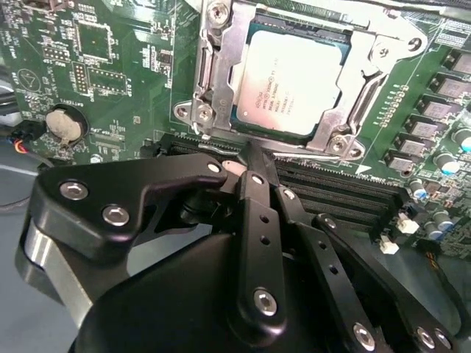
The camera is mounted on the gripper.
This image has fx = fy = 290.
**Question:** Does the cpu at (291, 81) fit in 2 cm of space side to side?
**Answer:** No.

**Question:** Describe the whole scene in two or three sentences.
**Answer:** A black mechanical gripper with metal screws reaches in from the bottom of the view over a green circuit board. The board has a square silver processor held in a metal frame, with long black slots beside it. Small electronic components are spread over the rest of the board, and a grey surface shows at the edges.

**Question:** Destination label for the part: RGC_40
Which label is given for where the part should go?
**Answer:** The part should go to RGC_40.

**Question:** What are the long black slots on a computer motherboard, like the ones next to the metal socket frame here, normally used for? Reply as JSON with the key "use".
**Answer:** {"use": "holding memory modules"}

